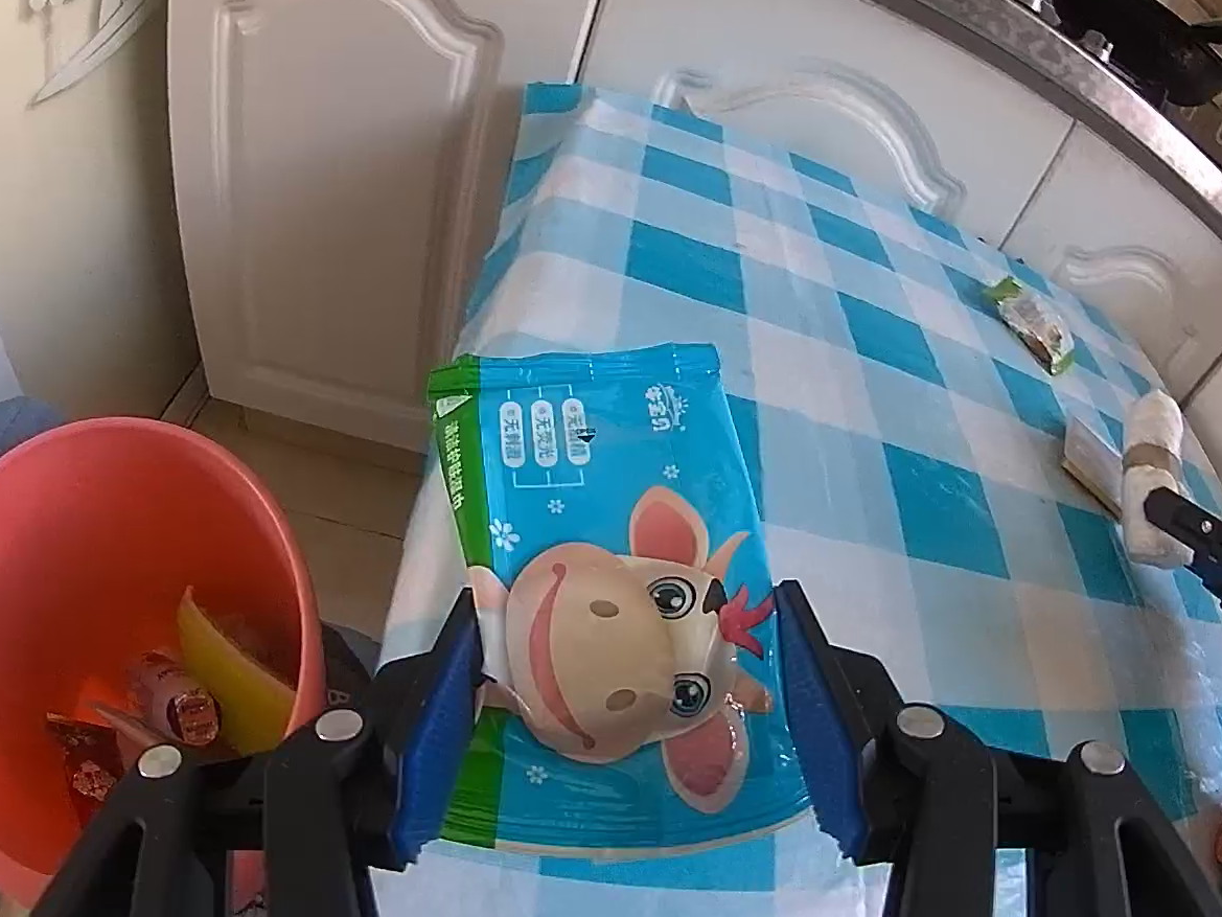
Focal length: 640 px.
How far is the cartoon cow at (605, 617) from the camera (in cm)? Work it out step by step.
Real span ≈ 5.7 cm
Edges: (481, 567), (756, 679)
Span in pixels = sqrt((756 - 481)^2 + (679 - 567)^2) = 297 px
Depth = focal length * real span / span in pixels = 640 * 5.7 / 297 = 12.3 cm
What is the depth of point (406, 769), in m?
0.071
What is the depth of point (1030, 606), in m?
0.210
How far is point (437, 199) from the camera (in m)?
0.527
